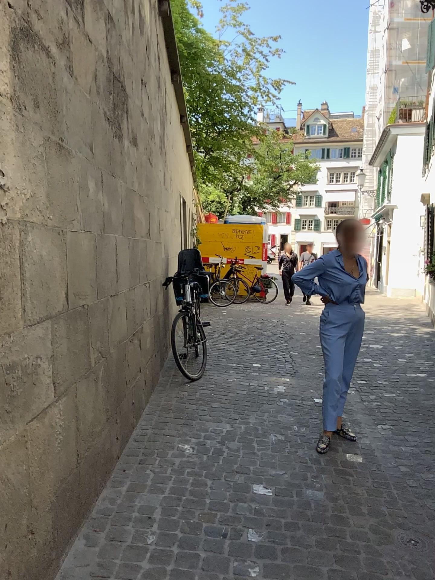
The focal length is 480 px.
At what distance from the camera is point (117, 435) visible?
2975mm

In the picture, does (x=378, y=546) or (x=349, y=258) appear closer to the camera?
(x=378, y=546)

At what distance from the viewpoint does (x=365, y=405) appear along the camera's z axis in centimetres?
430

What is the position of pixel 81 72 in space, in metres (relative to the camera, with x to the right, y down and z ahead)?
(-0.66, -1.04, 2.32)

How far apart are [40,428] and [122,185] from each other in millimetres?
1836

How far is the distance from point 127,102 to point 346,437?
283 cm

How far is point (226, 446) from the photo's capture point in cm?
319

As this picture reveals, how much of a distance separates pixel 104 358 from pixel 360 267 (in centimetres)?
191

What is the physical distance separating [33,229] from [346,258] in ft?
7.64

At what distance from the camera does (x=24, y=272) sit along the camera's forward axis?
162 cm

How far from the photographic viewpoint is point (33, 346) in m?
1.70

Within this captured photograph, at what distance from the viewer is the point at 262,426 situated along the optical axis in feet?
11.8

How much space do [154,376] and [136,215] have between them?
1670 mm

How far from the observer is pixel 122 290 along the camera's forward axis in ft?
10.2

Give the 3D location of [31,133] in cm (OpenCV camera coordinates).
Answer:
(-65, -54, 167)

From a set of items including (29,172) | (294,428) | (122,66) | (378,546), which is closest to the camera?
(29,172)

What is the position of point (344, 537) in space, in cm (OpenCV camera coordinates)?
(59, 116, 225)

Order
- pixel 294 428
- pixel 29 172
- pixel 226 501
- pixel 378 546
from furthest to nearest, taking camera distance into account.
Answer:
pixel 294 428 → pixel 226 501 → pixel 378 546 → pixel 29 172

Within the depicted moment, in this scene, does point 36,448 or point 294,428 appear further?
point 294,428

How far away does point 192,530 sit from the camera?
2236 mm

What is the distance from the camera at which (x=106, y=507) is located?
2.38 m

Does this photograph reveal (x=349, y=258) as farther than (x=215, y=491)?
Yes

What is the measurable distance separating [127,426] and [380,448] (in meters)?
1.75
